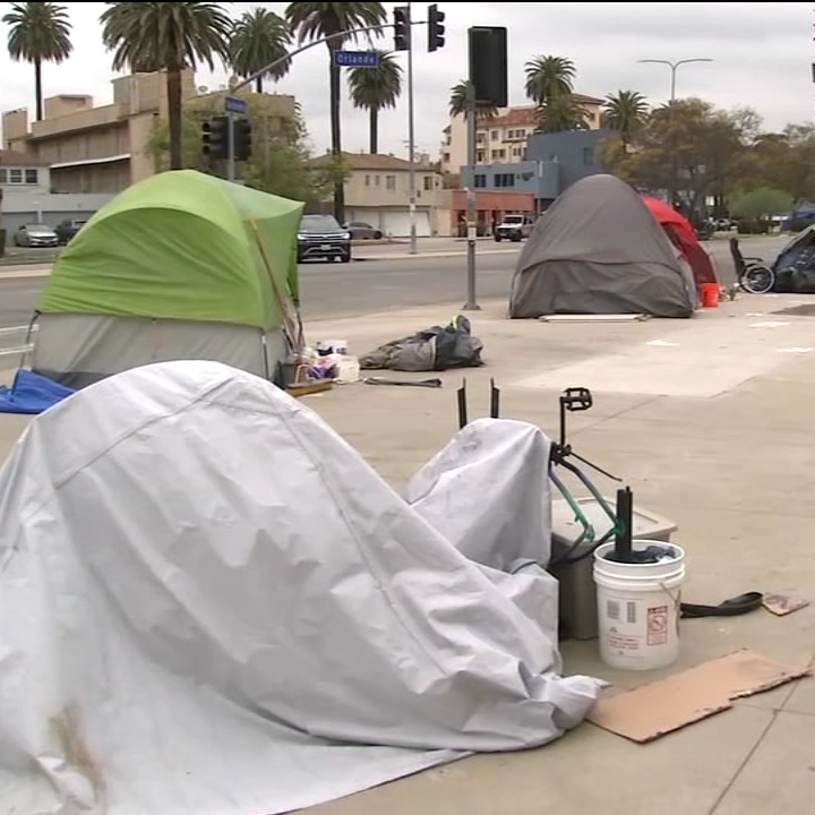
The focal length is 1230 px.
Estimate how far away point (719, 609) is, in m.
5.375
